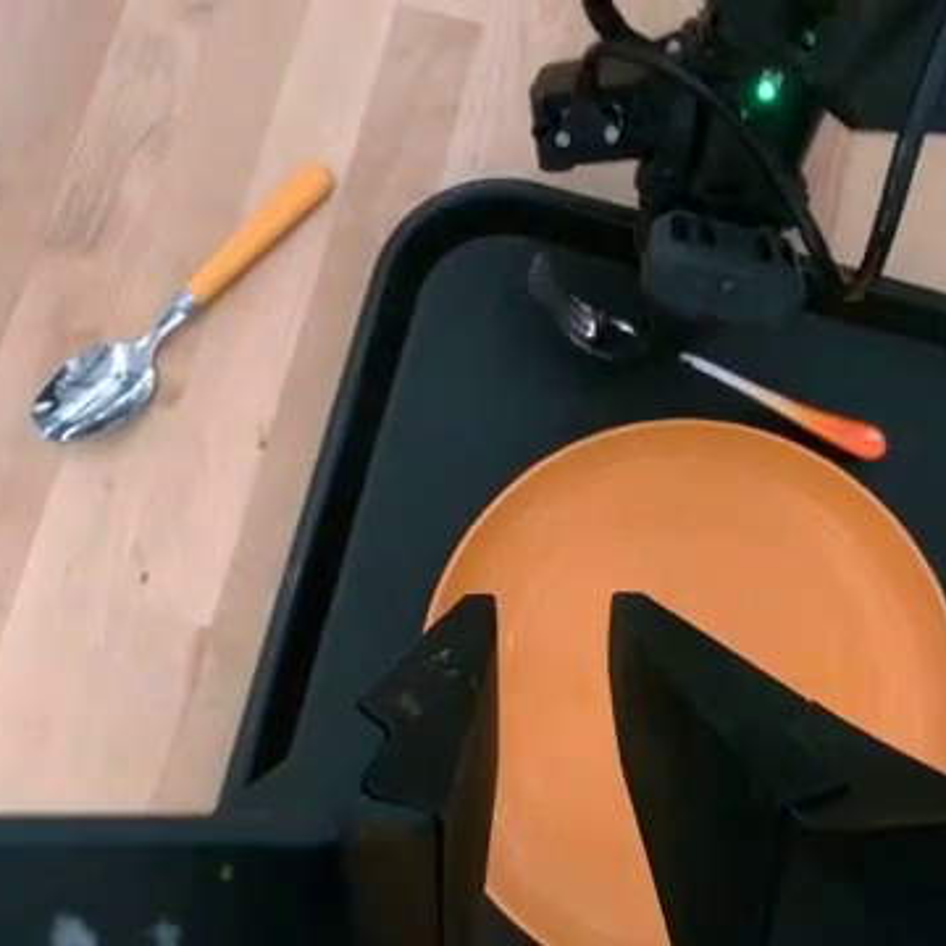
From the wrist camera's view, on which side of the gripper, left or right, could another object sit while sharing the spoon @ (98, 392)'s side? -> left
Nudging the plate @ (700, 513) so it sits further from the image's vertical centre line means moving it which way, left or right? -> right
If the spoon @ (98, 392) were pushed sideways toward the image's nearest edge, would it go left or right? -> left
